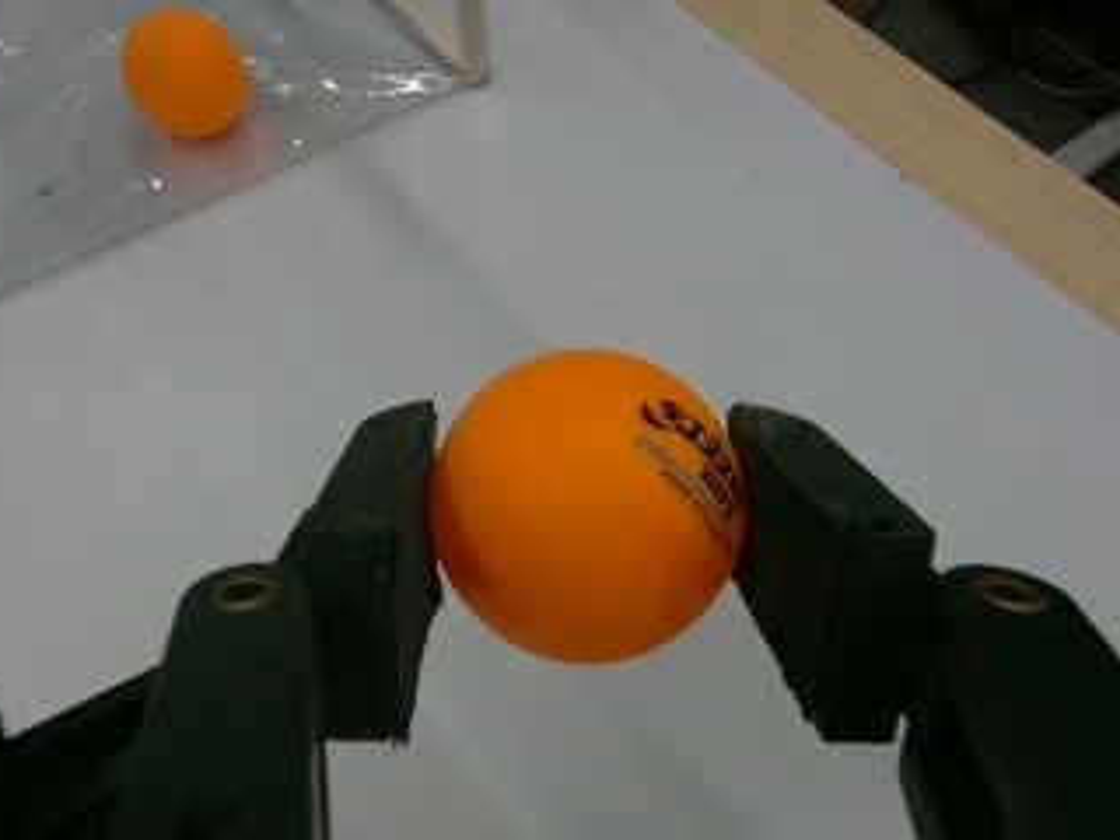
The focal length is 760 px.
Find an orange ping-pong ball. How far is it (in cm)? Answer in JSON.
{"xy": [586, 505], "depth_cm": 7.0}
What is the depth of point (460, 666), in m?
0.193
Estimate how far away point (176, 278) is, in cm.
24.3
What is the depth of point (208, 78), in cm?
25.0
